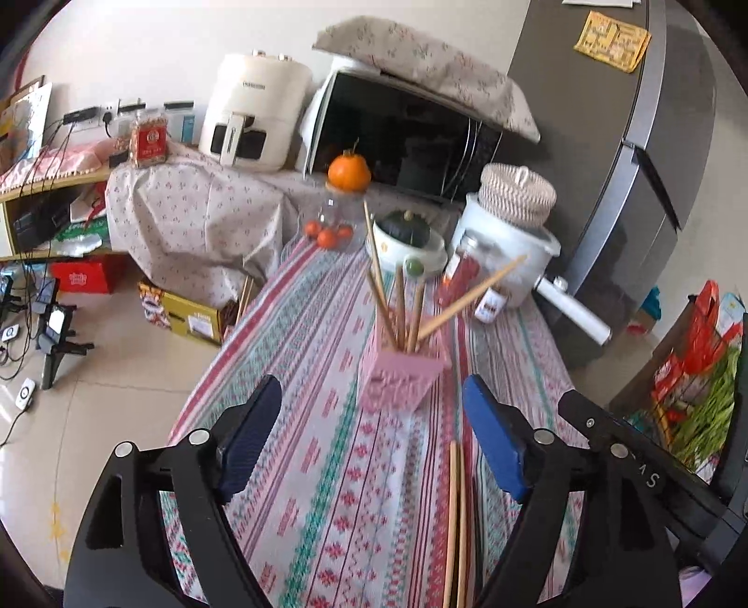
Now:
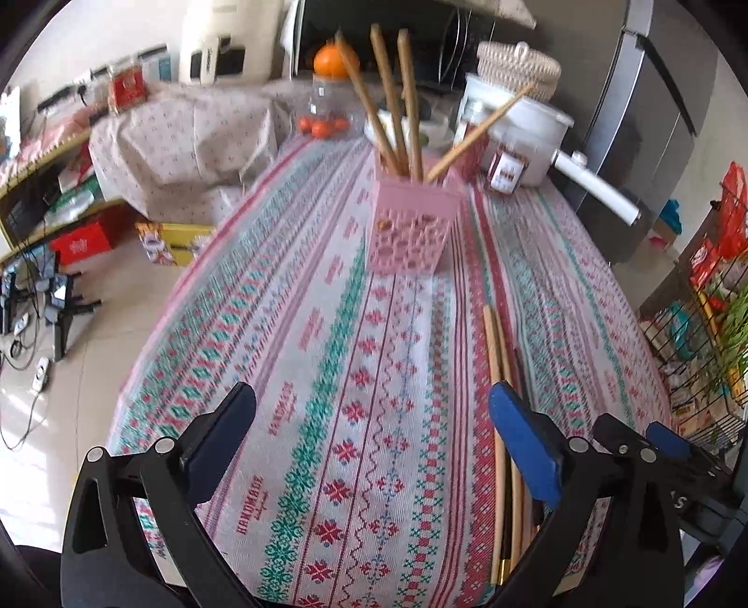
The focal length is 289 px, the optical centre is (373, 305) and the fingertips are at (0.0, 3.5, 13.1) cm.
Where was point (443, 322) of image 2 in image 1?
[415, 456]
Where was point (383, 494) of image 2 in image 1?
[360, 580]
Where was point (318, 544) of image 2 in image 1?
out of view
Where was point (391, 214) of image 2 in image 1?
[384, 373]
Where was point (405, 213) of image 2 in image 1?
[395, 373]
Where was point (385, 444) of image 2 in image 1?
[364, 547]
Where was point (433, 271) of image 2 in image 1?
[412, 411]
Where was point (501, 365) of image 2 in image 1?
[459, 492]
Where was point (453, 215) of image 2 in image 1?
[435, 375]
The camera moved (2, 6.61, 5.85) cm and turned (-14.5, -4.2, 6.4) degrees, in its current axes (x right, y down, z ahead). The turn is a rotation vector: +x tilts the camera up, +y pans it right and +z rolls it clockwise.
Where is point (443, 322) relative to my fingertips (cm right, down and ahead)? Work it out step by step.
In image 1: (415, 456)
Lens distortion: too large to triangulate
Depth by eye ≈ 24.8 cm
Right of the camera = (x - centre x) · depth / focal length = (443 - 373) · 24.8 / 289 = 6.0 cm
Down from the camera = (y - centre y) · depth / focal length = (322 - 305) · 24.8 / 289 = 1.5 cm
Offset = (right, down, depth) - fingertips = (6.0, 1.5, 24.8) - (0.0, 3.5, 13.1) = (6.0, -2.0, 11.7) cm
Is that point where the fingertips would close? no
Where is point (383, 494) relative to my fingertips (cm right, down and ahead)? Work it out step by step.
In image 1: (360, 580)
Lens distortion: too large to triangulate
Depth by eye ≈ 15.1 cm
Right of the camera ≈ 0.6 cm
Down from the camera ≈ 11.7 cm
Offset = (right, down, depth) - fingertips = (0.6, 11.7, 15.1) - (0.0, 3.5, 13.1) = (0.6, 8.2, 2.0) cm
Is that point where the fingertips would close? no
